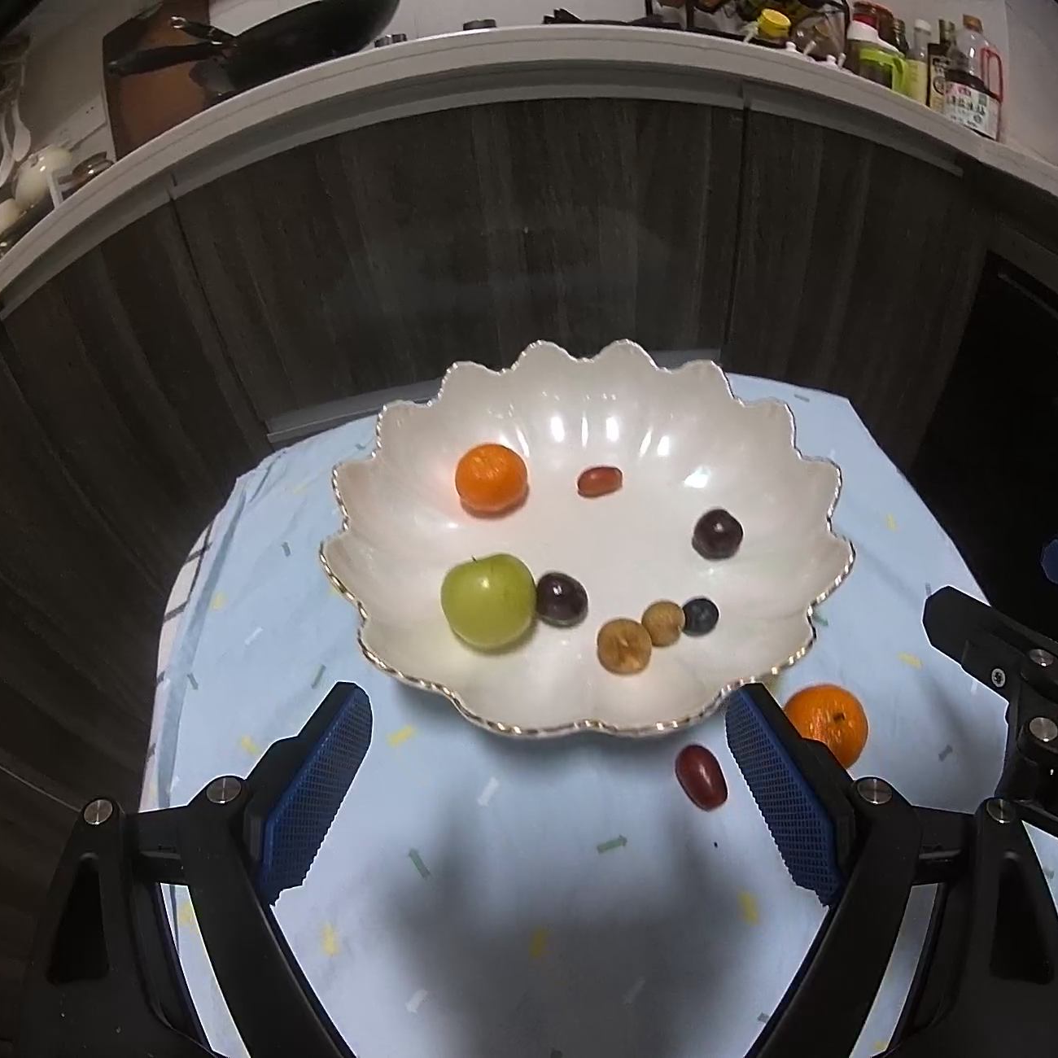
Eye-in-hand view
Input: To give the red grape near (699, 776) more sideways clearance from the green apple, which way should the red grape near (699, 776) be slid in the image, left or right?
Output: right
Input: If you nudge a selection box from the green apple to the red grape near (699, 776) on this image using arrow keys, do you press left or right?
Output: right
